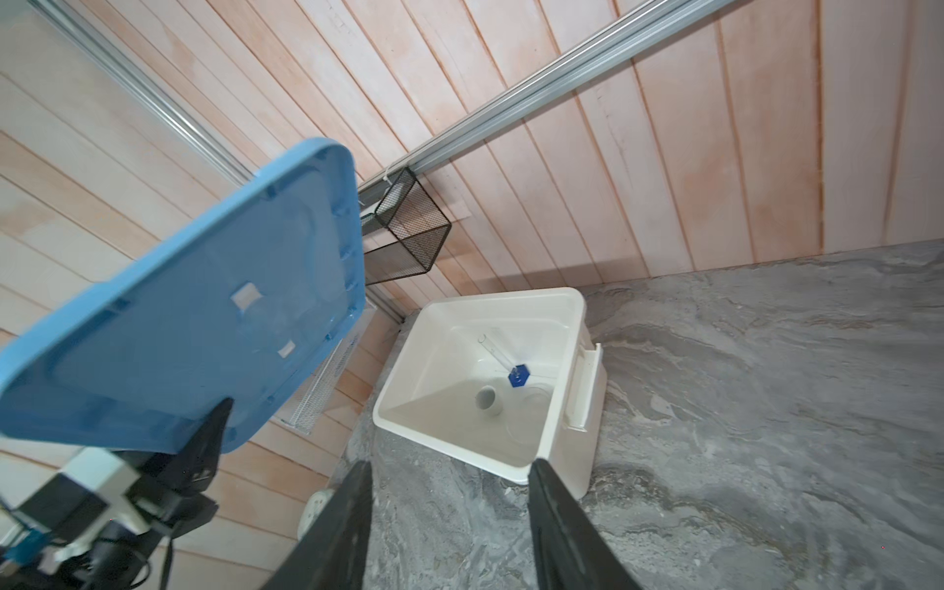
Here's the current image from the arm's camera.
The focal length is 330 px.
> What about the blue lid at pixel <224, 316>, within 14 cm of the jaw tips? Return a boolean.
false
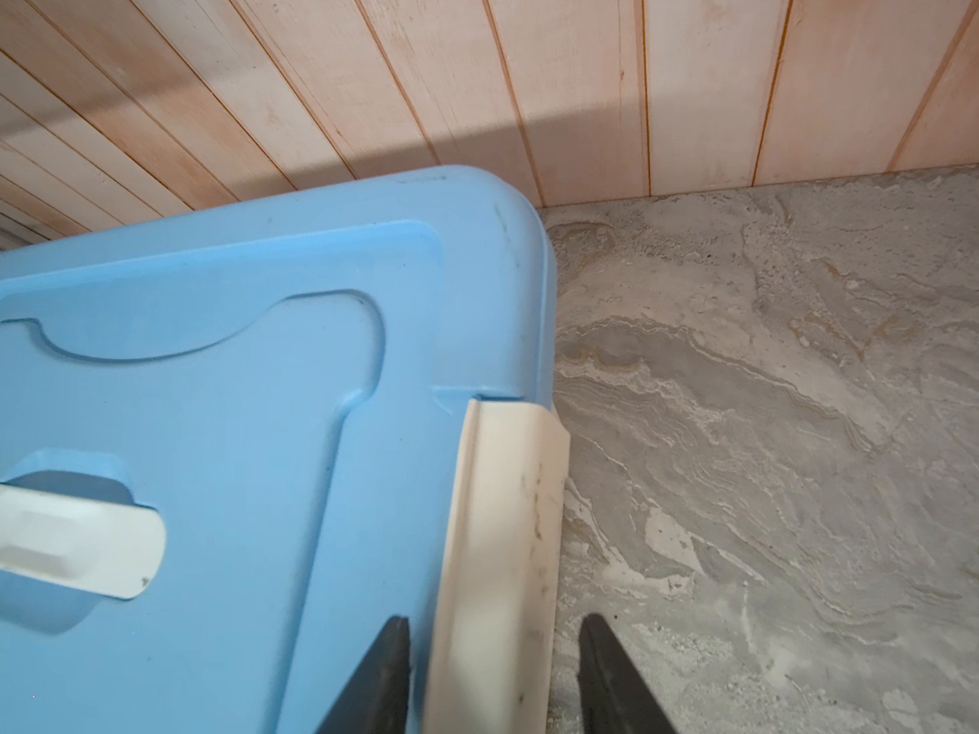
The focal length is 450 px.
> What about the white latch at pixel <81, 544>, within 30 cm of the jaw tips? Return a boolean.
true
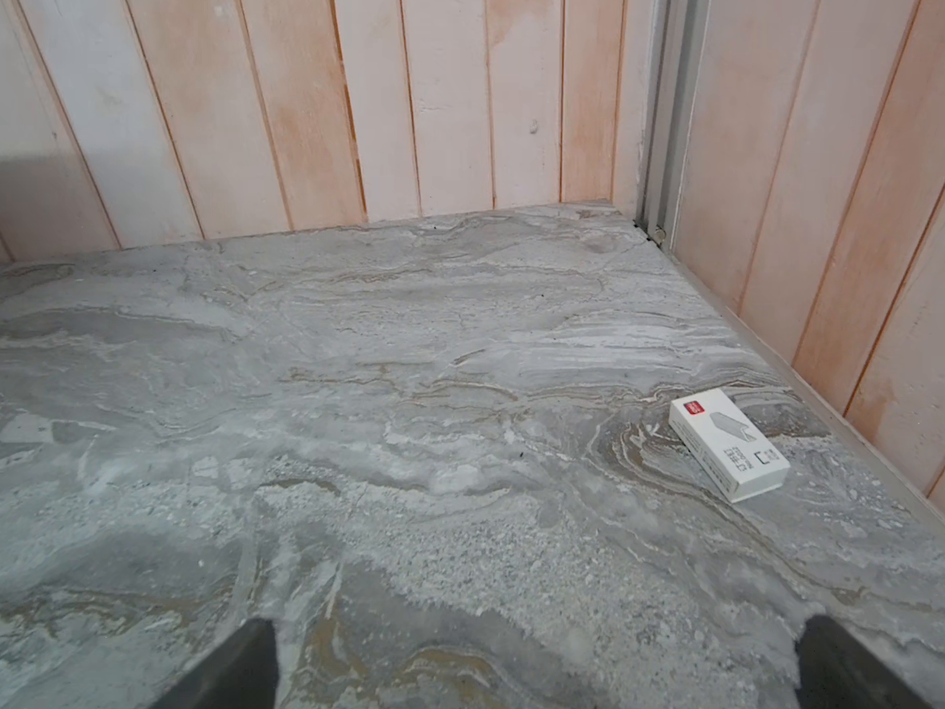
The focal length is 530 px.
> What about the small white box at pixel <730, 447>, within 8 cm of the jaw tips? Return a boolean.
false
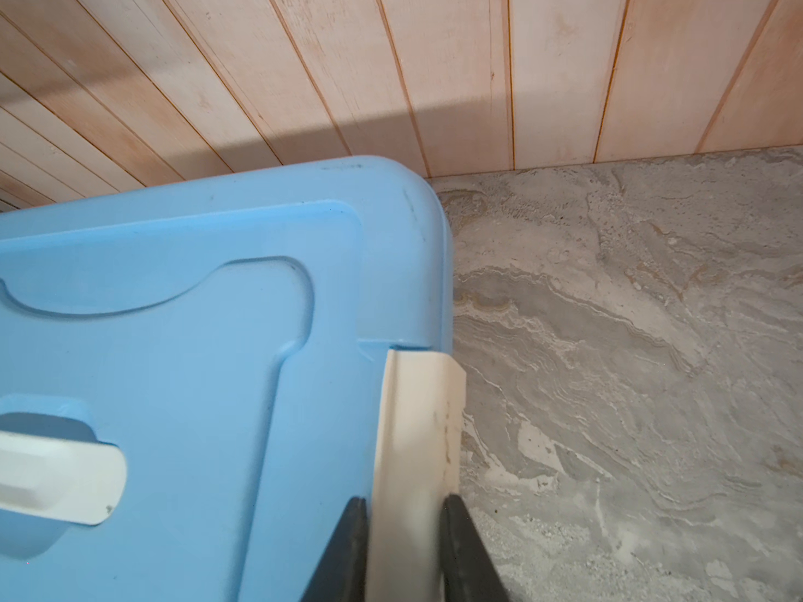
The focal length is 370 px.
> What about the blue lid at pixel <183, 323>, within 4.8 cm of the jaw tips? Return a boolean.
false
